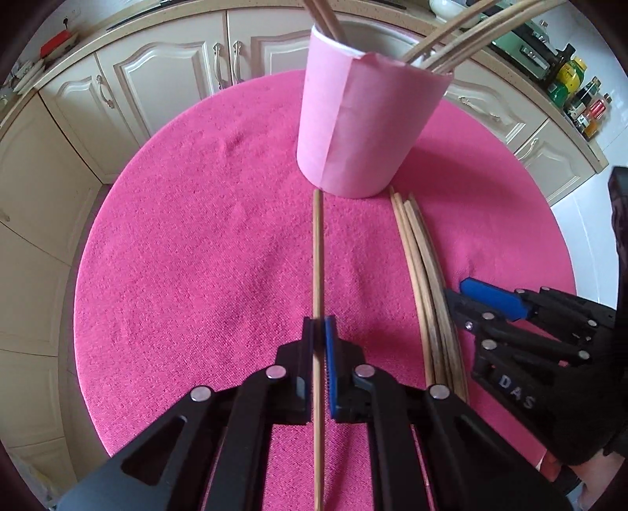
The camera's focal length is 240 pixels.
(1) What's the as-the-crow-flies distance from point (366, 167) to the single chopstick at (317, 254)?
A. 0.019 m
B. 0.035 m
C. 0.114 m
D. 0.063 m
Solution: D
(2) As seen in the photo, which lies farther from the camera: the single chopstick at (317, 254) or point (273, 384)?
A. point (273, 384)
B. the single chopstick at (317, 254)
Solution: B
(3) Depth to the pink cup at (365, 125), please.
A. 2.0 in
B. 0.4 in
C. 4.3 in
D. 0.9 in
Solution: C
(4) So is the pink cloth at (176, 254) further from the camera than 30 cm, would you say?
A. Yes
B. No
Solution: B
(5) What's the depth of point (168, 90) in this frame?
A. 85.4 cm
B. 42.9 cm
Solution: B
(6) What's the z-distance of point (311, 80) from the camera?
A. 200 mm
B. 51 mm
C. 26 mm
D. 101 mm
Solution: D
